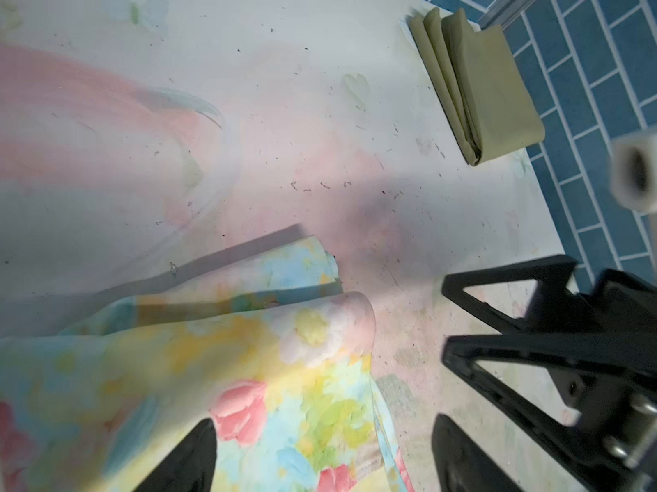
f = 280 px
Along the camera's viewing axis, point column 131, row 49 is 18.3 cm out.
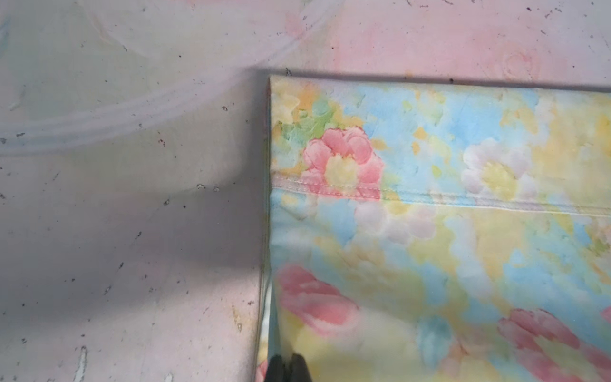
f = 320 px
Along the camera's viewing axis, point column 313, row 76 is 21.0 cm out.
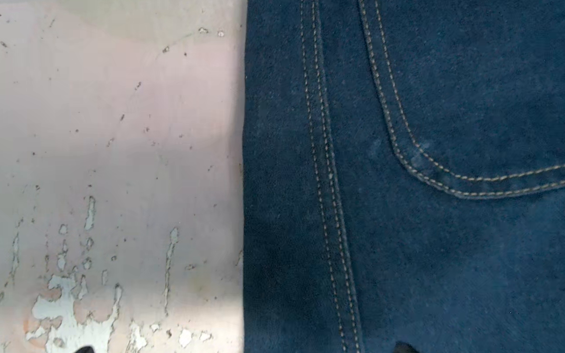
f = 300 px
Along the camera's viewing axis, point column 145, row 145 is 14.5 cm out.
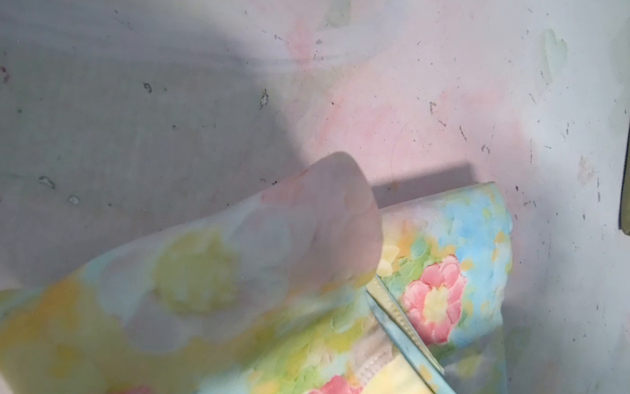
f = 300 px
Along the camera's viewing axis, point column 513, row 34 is 23.9 cm out.
